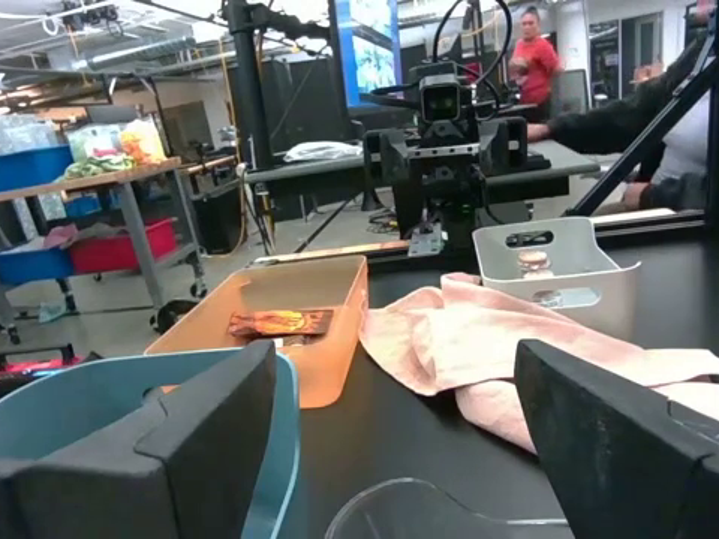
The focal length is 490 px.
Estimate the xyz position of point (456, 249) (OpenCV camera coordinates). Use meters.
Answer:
(0.151, -0.032, 0.764)

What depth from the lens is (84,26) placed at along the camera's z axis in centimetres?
495.5

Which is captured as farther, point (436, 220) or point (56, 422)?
point (436, 220)

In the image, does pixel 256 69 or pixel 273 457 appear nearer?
pixel 273 457

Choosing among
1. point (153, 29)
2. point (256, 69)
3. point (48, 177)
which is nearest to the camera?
point (256, 69)

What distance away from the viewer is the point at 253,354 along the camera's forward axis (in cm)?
9.6

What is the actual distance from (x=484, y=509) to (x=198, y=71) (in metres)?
5.80

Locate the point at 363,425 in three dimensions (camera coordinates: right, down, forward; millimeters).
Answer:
(3, 130, 403)

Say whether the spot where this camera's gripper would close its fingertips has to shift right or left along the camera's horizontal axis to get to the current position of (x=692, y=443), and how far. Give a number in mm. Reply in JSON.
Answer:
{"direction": "right", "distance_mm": 34}

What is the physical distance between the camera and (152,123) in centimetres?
320.0

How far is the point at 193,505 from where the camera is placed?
0.07 metres

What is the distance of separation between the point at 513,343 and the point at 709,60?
51.4cm

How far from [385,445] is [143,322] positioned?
3.31 m

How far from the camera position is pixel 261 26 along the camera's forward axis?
1.13 m

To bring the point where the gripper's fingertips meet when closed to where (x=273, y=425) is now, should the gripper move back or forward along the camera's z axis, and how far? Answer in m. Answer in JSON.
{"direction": "forward", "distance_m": 0.179}

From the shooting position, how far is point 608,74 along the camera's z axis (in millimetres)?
4351

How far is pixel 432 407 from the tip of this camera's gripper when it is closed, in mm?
322

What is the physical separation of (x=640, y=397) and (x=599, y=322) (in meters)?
0.40

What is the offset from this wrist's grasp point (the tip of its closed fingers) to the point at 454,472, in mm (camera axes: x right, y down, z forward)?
(57, 121, 226)

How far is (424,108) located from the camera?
1.922ft

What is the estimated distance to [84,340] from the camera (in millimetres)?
3189

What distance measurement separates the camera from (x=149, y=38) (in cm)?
510.6

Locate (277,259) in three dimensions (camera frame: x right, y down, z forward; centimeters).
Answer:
(-15.4, -1.8, 90.8)

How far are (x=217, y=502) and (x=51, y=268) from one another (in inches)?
148.47

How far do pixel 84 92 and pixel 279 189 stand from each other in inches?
188.30

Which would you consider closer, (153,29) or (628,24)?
(628,24)

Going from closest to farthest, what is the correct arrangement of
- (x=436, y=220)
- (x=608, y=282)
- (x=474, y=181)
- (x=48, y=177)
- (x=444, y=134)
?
1. (x=608, y=282)
2. (x=444, y=134)
3. (x=474, y=181)
4. (x=436, y=220)
5. (x=48, y=177)
